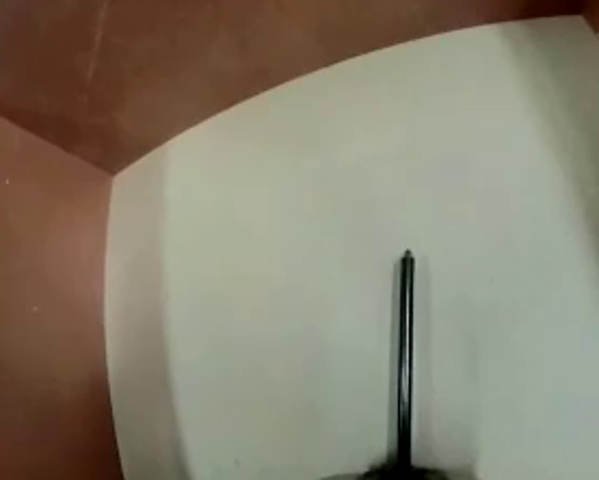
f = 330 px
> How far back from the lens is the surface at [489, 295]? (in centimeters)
~9 cm
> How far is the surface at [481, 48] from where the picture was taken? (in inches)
~5 in
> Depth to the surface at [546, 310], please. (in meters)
~0.08 m
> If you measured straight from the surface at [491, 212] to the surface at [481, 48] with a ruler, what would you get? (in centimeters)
~8 cm
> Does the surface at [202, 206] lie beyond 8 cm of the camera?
Yes
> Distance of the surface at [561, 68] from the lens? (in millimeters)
~110 mm
